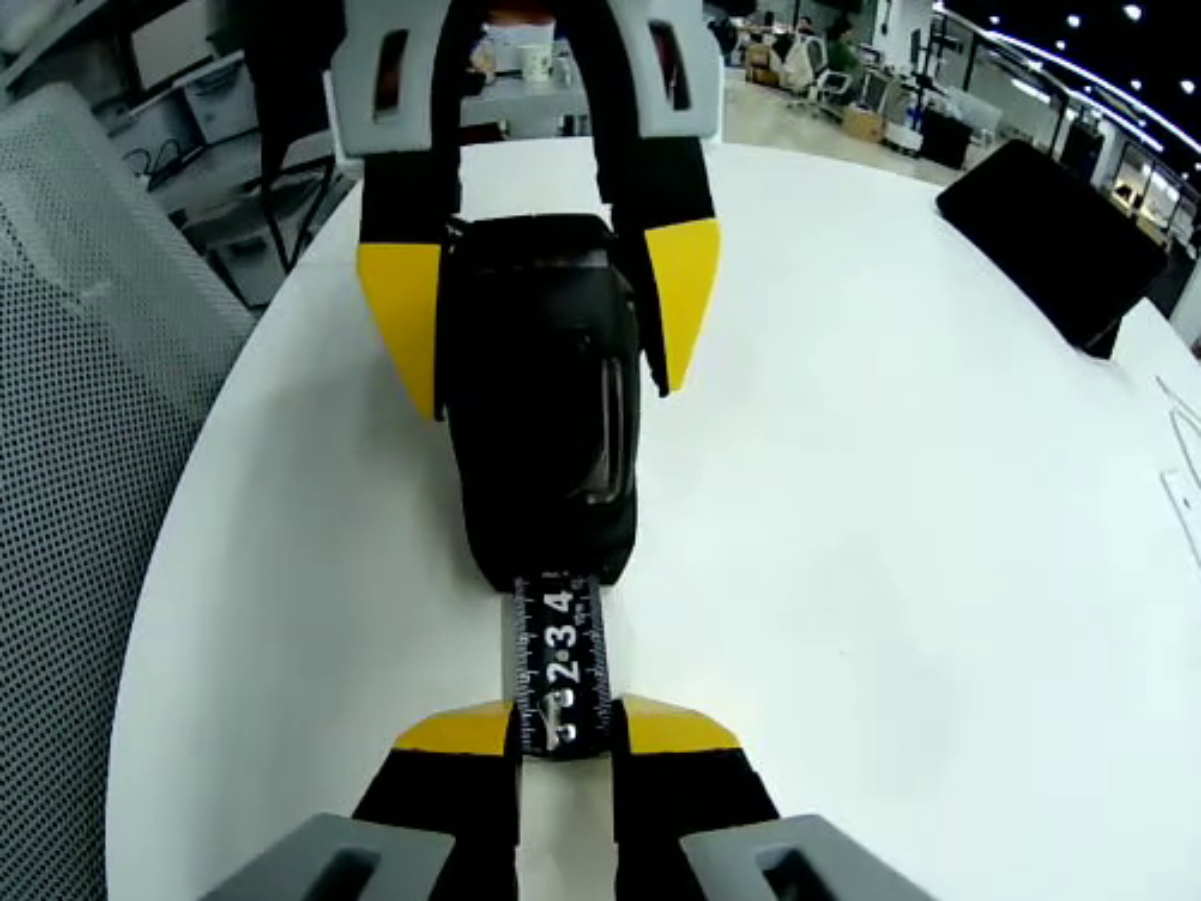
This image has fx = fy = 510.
[request] Before the grasp: does the black tape measure fit within a 5 centimetres grip aperture? Yes or no?
[reply] yes
[request] Need depth of the black tape measure from the camera. (Unit: cm) No need to be exact.
[reply] 13 centimetres
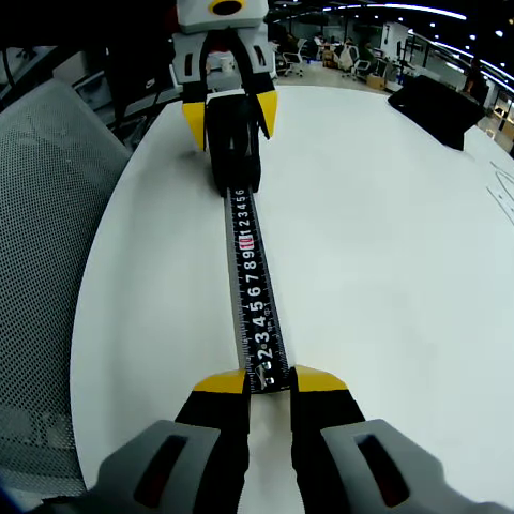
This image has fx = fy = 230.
[request] Before the grasp: does the tape measure fit within a 1 centimetre grip aperture? Yes or no?
[reply] no
[request] Need depth of the tape measure from the camera. (Unit: cm) No need to be exact.
[reply] 15 centimetres
